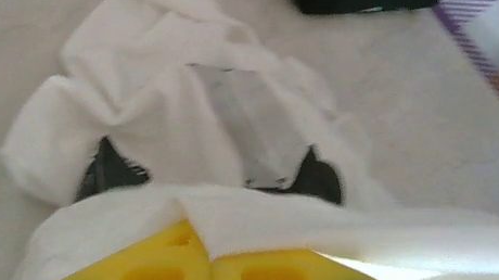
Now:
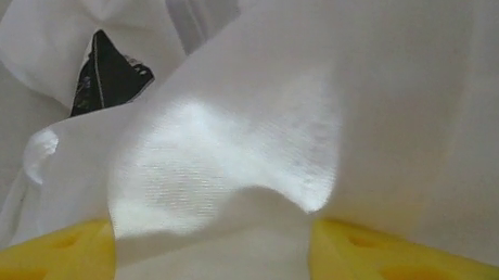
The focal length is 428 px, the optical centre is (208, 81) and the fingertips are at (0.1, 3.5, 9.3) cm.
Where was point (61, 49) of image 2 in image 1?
[66, 154]
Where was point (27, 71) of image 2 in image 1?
[32, 174]
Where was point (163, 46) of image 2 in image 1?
[165, 152]
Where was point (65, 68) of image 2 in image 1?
[68, 171]
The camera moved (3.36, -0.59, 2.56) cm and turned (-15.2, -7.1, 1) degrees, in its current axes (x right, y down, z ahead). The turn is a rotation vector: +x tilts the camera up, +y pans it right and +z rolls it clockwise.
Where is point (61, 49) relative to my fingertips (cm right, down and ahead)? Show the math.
Same point in image 1: (66, 154)
Lens distortion: small
Corrected for the turn = (66, 154) rotated by (15.2, 7.1, -1) degrees = (124, 41)
Disparity in x = 124 - 61 = 63 px
Pixels from centre = 124 - 208 = -84 px
Depth = (focal length * move right - pixels from centre * move ahead) / disparity = (428 * 3.36 - (-84) * 2.56) / 63 = (1438.08 - (-215.04)) / 63 = 1653.12 / 63 = 26.2 cm
Right of the camera = (x - centre x) * depth / focal length = (61 - 208) * 26.2 / 428 = -9.0 cm
Down from the camera = (y - centre y) * depth / focal length = (49 - 81) * 26.2 / 428 = -2.0 cm
From the fingertips = (right, down, depth) - fingertips = (-9.0, -2.0, 26.2) - (0.1, 3.5, 9.3) = (-9.1, -5.5, 16.9) cm
Between the fingers? no
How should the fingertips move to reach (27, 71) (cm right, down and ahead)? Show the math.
Same point in image 1: (32, 174)
Lens distortion: small
Corrected for the turn = (32, 174) rotated by (15.2, 7.1, -1) degrees = (95, 60)
Disparity in x = 95 - 27 = 68 px
Pixels from centre = 95 - 208 = -113 px
Depth = (focal length * move right - pixels from centre * move ahead) / disparity = (428 * 3.36 - (-113) * 2.56) / 68 = (1438.08 - (-289.28)) / 68 = 1727.36 / 68 = 25.4 cm
Right of the camera = (x - centre x) * depth / focal length = (27 - 208) * 25.4 / 428 = -10.7 cm
Down from the camera = (y - centre y) * depth / focal length = (71 - 81) * 25.4 / 428 = -0.6 cm
From the fingertips = (right, down, depth) - fingertips = (-10.7, -0.6, 25.4) - (0.1, 3.5, 9.3) = (-10.8, -4.1, 16.1) cm
Between the fingers? no
